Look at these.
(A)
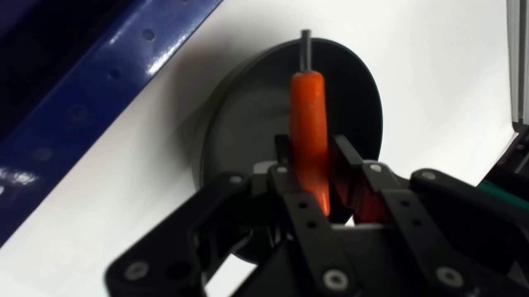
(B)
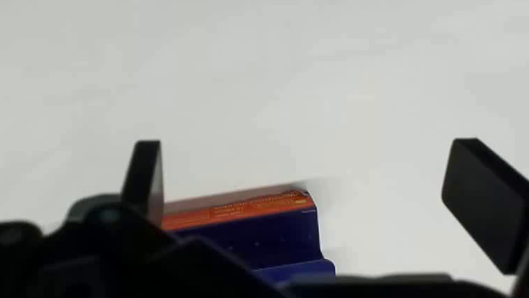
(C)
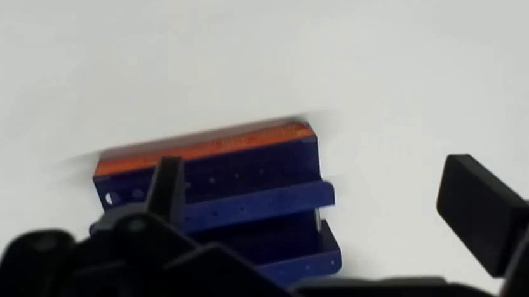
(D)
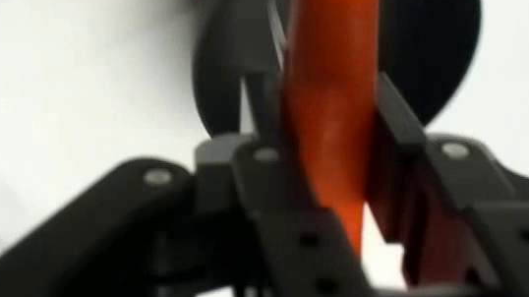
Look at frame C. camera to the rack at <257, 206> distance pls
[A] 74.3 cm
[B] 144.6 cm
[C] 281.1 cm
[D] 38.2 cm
D
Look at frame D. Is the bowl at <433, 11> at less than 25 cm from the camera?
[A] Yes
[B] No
B
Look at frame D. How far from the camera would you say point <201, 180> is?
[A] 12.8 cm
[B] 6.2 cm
A
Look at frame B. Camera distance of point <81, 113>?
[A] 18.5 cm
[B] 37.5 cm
B
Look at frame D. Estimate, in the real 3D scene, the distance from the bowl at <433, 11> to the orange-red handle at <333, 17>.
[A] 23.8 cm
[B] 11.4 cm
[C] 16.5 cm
A
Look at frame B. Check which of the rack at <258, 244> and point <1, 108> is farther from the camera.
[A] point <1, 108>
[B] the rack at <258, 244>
B
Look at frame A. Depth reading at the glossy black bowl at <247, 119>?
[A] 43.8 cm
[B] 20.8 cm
B
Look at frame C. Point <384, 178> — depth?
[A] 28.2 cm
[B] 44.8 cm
B
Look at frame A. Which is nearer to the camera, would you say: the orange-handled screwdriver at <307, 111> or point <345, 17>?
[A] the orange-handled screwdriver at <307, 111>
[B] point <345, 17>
A
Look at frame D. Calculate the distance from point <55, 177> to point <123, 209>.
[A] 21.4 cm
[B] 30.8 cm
B
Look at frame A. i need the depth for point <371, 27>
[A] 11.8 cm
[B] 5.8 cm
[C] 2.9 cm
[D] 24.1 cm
D
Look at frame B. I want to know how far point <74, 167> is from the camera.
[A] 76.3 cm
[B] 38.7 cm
B
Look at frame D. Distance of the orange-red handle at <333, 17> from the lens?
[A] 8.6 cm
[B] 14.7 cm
B
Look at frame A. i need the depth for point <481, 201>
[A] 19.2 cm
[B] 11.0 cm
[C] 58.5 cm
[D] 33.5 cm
B
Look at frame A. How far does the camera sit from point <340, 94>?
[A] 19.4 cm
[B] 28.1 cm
A
